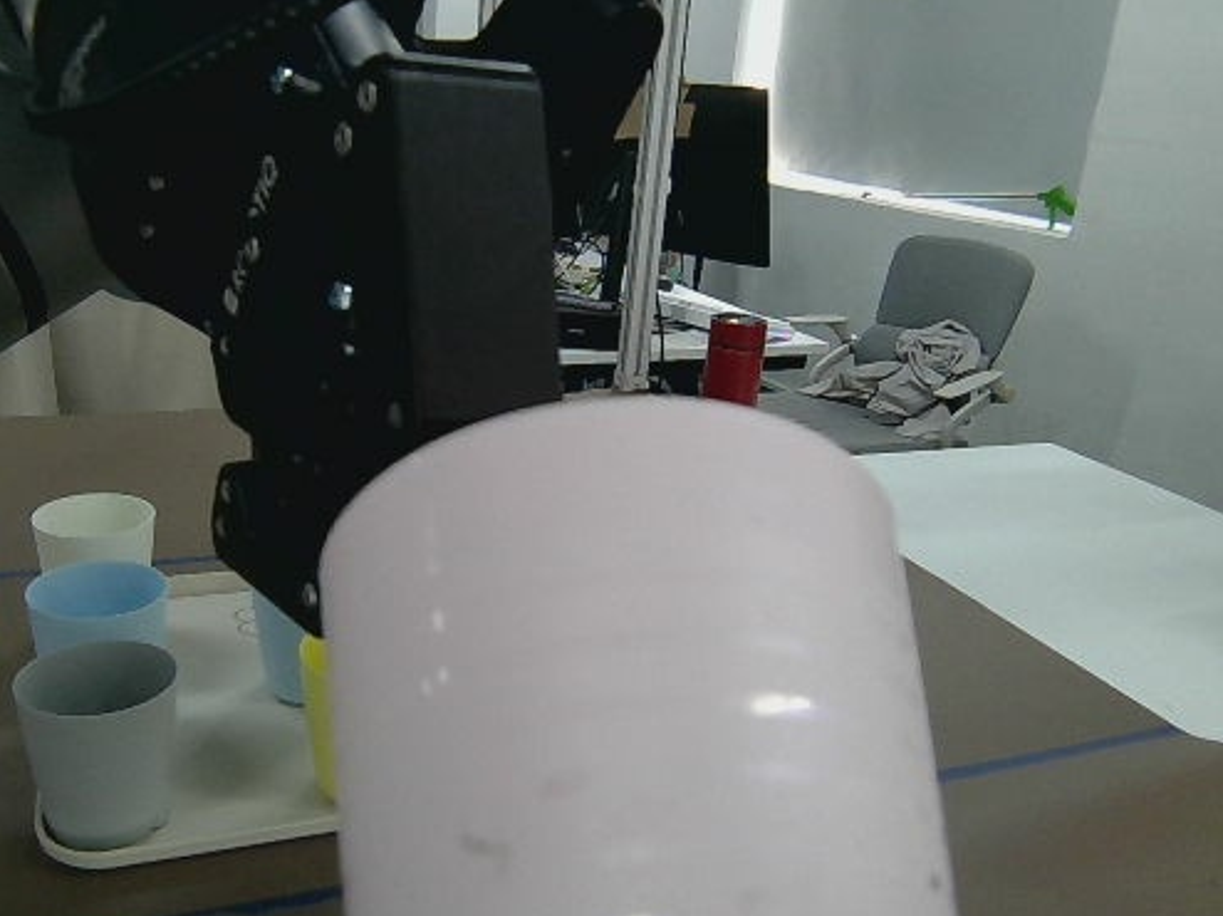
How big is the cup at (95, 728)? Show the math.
Physical span ≈ 10.0 cm
Edges: (95, 644), (95, 847)
Span in the image = 847 - 644 = 203 px
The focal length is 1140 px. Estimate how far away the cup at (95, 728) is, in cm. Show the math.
Distance from the camera = focal length × physical span / span in the image = 1140 × 10.0 / 203 = 56.2 cm
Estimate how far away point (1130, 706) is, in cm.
76.6
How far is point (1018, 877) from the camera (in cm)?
59.2
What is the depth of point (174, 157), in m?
0.27
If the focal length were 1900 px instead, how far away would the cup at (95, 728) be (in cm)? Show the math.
Distance from the camera = focal length × physical span / span in the image = 1900 × 10.0 / 203 = 93.6 cm
